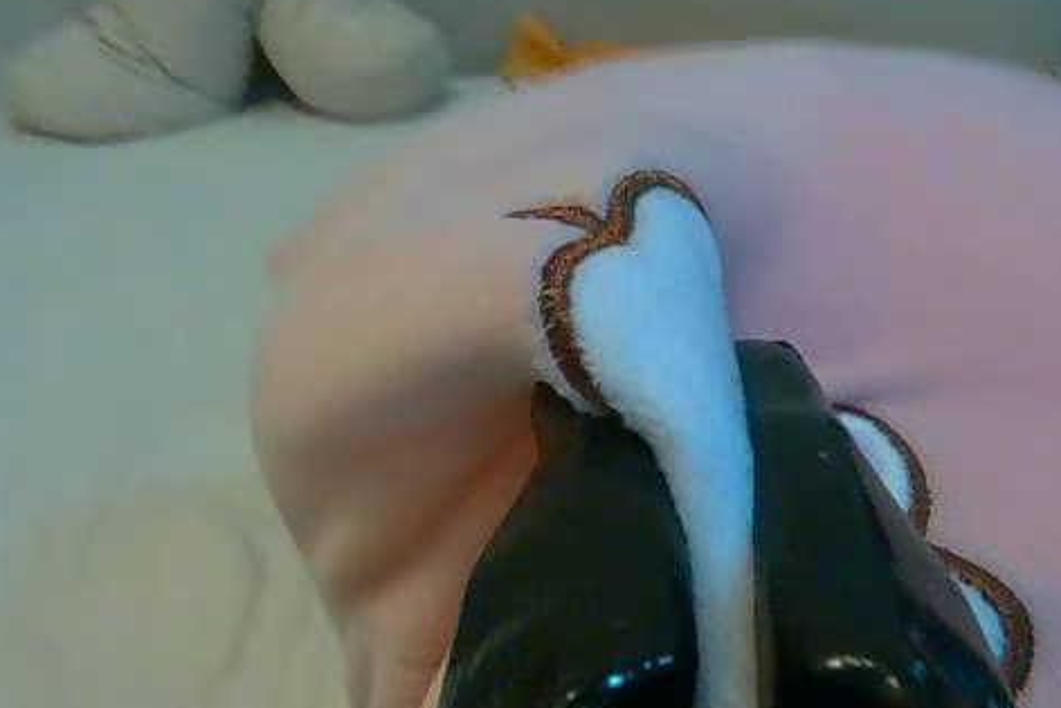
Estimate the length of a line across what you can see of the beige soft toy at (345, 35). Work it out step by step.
Actual size: about 14.8 cm
Edge pixels: (283, 80), (395, 1)
Apparent size = sqrt((395 - 283)^2 + (80 - 1)^2) = 137 px
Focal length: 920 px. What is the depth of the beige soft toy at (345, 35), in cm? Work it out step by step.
Distance = focal length * actual size / apparent size = 920 * 14.8 / 137 = 99.4 cm
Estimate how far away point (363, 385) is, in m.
0.098
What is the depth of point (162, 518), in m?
0.437
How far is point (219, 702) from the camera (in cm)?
34.8
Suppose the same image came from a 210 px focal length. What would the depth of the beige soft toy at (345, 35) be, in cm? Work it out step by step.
Distance = focal length * actual size / apparent size = 210 * 14.8 / 137 = 22.7 cm
